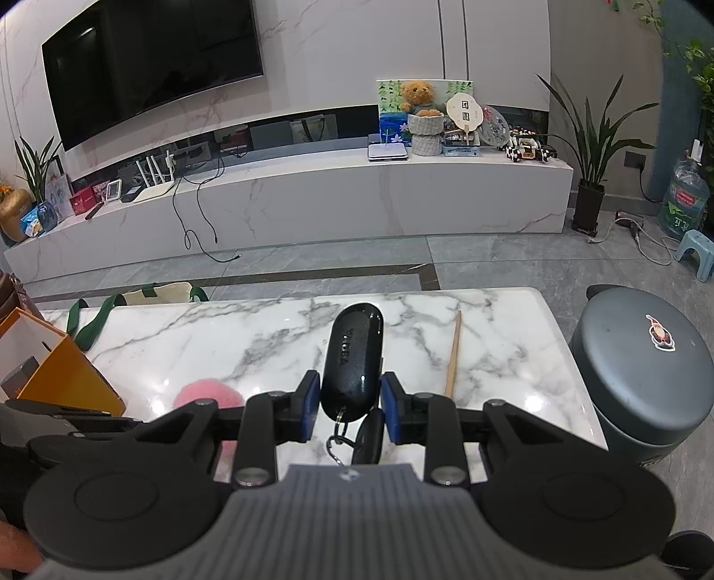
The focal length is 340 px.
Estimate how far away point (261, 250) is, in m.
1.335
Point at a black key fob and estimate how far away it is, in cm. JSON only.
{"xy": [353, 363], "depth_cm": 13.7}
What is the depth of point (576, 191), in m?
1.230
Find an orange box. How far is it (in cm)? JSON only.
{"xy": [83, 391], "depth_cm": 24.3}
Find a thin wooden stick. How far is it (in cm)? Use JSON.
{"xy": [457, 331], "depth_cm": 34.4}
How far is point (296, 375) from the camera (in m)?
0.324
